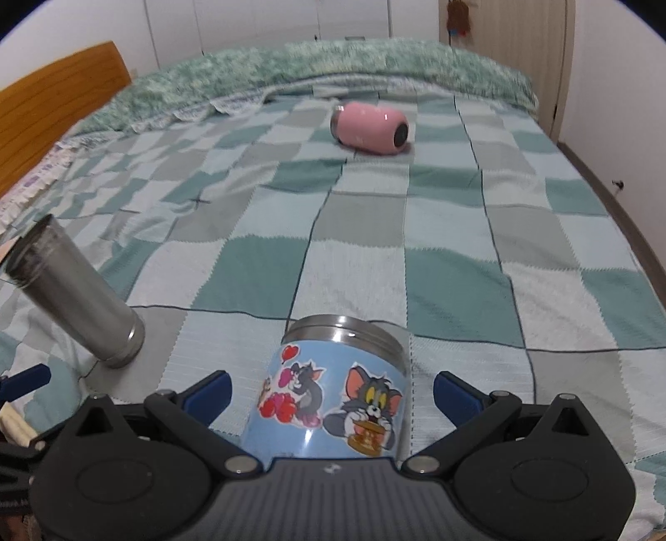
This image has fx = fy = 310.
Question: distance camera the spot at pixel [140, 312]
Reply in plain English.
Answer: Estimated at 10.8 in.

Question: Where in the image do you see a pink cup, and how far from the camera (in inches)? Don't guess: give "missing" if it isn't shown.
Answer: [371, 129], 16.7 in

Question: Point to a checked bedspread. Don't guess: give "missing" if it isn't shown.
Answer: [416, 233]

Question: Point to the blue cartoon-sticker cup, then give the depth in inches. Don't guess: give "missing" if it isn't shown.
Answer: [333, 387], 5.3 in

